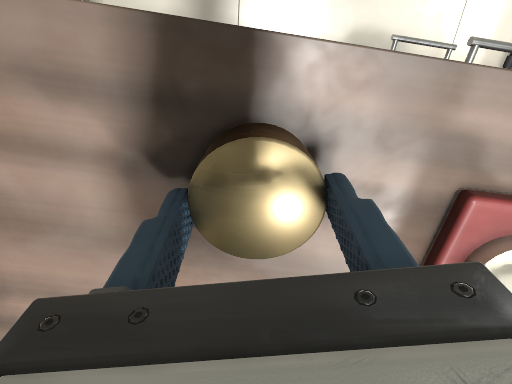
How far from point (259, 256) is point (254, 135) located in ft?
0.217

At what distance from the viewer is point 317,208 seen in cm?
15.5

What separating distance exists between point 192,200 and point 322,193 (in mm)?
63

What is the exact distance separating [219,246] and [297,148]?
6.6 centimetres

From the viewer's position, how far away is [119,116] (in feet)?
0.547

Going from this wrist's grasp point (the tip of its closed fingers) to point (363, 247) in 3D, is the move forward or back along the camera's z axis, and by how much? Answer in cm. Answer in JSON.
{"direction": "back", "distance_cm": 6.0}

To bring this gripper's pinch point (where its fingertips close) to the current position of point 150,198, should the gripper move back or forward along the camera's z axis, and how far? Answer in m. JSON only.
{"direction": "forward", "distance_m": 0.026}

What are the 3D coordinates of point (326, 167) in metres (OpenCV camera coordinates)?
(0.041, -0.014, 0.180)

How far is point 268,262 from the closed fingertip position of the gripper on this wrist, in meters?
0.066

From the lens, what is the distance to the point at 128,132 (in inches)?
6.72

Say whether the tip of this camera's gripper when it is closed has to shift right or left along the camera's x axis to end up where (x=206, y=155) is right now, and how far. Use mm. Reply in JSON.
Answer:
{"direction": "left", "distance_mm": 24}

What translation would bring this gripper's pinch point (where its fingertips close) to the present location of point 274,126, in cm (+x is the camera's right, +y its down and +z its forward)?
(0.9, -3.7, 0.2)

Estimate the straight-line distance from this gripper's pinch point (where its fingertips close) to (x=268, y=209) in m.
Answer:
0.012

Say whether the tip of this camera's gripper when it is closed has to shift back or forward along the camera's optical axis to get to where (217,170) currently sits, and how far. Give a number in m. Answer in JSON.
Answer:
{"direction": "back", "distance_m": 0.018}

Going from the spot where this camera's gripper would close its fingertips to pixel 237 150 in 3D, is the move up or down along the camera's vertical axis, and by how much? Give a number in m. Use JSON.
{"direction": "up", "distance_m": 0.022}

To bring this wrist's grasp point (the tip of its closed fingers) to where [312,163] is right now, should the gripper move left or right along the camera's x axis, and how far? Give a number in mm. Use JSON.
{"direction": "right", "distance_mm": 25}

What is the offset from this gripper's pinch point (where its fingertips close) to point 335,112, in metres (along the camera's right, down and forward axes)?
(0.041, -0.045, 0.002)

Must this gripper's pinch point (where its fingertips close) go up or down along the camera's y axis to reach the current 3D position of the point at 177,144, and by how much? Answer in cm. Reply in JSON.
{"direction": "up", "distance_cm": 2.9}

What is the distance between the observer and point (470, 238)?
18.6 centimetres

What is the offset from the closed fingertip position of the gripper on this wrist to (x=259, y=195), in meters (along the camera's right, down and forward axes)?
(0.001, -0.001, -0.012)
